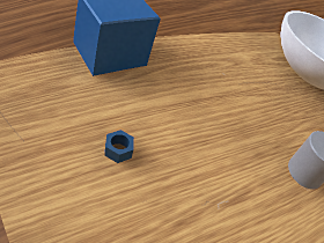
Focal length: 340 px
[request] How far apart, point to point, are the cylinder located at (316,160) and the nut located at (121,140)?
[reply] 4.8in
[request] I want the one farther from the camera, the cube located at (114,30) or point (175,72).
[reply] point (175,72)
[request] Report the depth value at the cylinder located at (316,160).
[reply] 7.7in
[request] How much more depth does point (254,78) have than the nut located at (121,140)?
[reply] 3.4in
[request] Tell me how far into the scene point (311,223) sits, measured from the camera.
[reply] 7.6in
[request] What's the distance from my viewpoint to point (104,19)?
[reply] 8.4in
